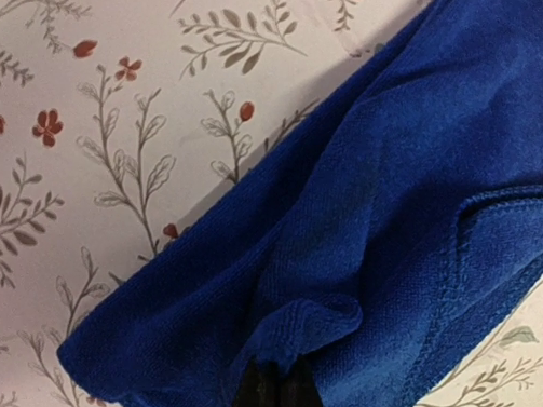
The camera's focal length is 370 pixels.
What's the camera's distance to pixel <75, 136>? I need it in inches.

The camera is 5.6 inches from pixel <75, 136>.

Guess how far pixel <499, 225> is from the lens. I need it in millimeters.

Looks like 123 millimeters.

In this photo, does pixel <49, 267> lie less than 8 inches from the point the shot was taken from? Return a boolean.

true

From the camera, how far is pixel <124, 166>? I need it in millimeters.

Its depth is about 143 millimeters.

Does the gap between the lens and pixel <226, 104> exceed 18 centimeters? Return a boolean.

false

